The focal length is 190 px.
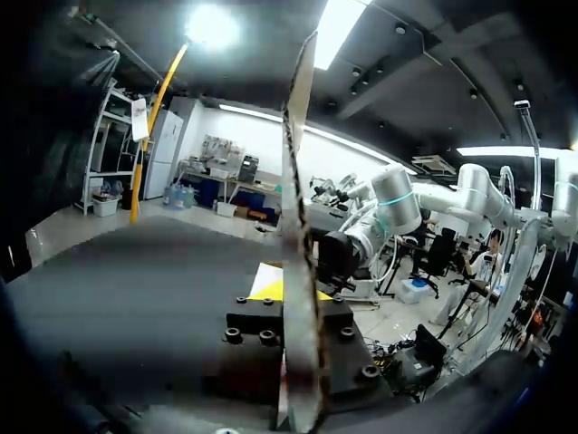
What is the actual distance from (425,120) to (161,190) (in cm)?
617.1

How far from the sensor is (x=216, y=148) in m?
4.51

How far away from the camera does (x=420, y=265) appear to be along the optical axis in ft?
8.32

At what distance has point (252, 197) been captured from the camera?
4.46m

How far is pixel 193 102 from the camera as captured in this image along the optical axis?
373.9 centimetres

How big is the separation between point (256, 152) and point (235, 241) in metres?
4.38

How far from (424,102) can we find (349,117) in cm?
224.0

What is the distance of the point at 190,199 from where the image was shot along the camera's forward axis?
3535mm

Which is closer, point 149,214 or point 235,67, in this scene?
point 149,214

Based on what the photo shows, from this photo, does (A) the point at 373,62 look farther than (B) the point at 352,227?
Yes

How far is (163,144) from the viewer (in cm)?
319.3

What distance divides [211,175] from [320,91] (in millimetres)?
3187

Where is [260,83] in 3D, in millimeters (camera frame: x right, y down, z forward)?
(-673, -3093, 3640)

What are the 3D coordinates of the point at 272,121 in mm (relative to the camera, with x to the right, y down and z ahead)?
(-445, -2495, 4578)

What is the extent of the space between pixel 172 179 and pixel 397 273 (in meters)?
5.34

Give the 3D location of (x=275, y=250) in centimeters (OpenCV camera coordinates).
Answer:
(-4.8, 12.2, 69.1)

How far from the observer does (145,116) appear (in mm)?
703

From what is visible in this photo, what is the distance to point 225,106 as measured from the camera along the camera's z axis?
413.7 centimetres

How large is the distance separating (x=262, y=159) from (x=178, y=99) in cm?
286.9

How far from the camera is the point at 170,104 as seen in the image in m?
3.64

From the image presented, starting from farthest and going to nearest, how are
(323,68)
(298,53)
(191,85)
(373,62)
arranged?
1. (191,85)
2. (298,53)
3. (373,62)
4. (323,68)

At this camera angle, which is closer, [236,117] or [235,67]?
[235,67]

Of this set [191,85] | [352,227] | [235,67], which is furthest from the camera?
[191,85]
